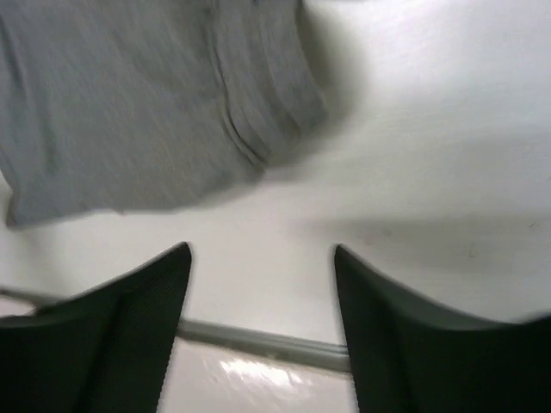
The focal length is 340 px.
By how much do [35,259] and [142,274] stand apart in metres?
0.543

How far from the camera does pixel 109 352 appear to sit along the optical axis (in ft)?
0.247

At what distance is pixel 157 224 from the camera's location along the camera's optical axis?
0.328m

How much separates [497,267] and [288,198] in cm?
13.4

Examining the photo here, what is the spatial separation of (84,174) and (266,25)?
0.259 m

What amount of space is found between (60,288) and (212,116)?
1.492ft

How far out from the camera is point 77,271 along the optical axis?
469 mm

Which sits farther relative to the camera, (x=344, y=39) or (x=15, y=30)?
(x=15, y=30)

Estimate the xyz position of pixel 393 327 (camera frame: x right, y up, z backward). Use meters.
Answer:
(0.025, -0.025, -0.071)

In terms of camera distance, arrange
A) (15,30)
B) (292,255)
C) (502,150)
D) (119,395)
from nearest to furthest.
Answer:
(119,395), (502,150), (292,255), (15,30)

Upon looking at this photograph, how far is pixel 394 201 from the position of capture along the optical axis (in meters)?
0.203

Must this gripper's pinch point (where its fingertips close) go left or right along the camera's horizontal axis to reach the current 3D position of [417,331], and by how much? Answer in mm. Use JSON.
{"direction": "right", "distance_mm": 32}

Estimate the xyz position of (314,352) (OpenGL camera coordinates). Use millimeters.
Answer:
(34, -124, -297)

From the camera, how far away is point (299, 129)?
0.694ft

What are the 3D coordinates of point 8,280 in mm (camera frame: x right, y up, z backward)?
(-515, -132, -641)

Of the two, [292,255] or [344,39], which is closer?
[344,39]

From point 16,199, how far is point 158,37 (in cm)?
37.1

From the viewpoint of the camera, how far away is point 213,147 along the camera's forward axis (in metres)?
0.251

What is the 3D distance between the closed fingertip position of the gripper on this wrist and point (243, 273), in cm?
15.6

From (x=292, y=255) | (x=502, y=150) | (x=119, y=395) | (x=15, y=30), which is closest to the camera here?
(x=119, y=395)

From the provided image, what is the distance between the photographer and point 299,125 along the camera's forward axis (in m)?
0.210

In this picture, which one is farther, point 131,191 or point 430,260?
point 131,191

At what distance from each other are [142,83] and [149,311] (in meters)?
0.213

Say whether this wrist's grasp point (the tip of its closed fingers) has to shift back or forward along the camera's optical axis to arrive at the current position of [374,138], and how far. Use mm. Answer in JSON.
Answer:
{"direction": "forward", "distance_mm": 43}

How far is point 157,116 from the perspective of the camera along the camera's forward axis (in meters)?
0.264

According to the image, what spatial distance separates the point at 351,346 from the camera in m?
0.111

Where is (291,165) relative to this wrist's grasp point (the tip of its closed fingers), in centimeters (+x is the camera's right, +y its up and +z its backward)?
(1.7, 4.7, -7.7)
